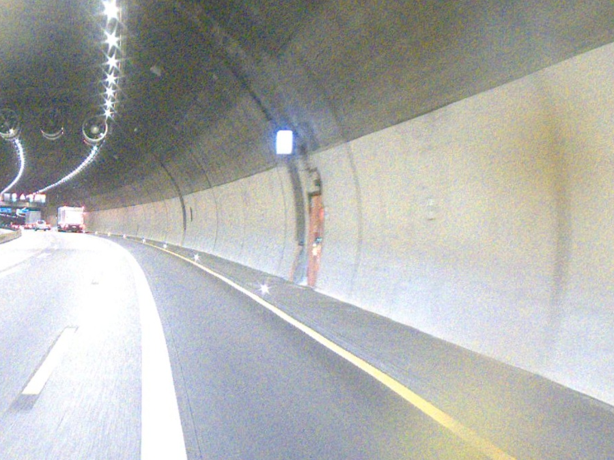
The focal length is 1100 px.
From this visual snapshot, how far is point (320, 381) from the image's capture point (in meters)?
11.1

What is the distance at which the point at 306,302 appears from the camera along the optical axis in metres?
21.9

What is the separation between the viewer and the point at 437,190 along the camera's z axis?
53.2 ft

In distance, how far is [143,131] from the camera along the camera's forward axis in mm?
59880

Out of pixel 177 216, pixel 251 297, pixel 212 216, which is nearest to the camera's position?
pixel 251 297

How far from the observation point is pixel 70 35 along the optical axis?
38.5 metres

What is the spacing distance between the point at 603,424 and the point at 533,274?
144 inches

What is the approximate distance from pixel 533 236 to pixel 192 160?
4083cm

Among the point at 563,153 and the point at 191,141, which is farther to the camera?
the point at 191,141

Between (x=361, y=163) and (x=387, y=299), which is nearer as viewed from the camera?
(x=387, y=299)

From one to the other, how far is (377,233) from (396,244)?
1.56 m

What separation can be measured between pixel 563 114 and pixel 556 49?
0.64m

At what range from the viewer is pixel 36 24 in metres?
37.7

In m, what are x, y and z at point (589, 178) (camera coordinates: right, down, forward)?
(2.69, -0.47, 10.92)

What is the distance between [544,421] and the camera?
893 cm

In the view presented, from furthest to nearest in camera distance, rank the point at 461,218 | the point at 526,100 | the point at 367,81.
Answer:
the point at 367,81, the point at 461,218, the point at 526,100

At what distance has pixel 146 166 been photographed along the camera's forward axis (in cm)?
7574

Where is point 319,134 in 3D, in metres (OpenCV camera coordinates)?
(0.27, -1.94, 23.63)

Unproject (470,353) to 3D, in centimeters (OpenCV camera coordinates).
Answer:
(199, 144, 1378)

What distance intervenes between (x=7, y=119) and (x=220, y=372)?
54.2 metres

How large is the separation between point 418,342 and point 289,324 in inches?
126

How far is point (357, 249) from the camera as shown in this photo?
2211cm

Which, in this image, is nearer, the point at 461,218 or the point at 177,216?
the point at 461,218
